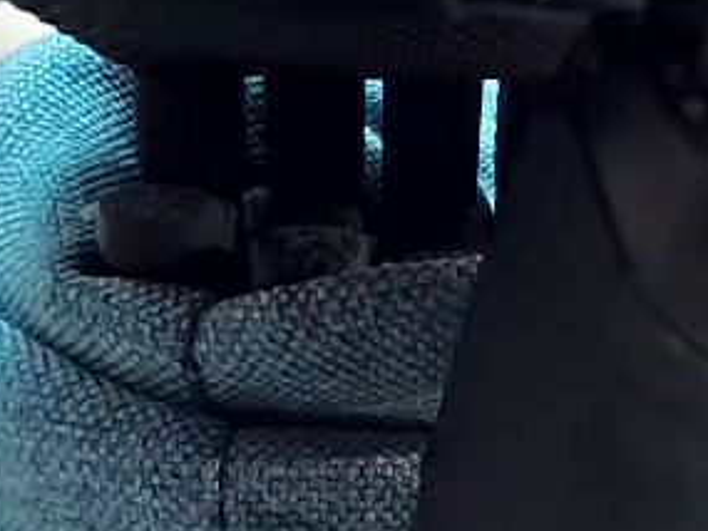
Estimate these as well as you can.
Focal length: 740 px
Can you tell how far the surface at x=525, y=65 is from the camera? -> 6.0cm
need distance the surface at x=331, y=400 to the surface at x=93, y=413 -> 2.4cm
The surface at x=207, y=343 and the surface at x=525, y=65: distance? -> 4.0cm
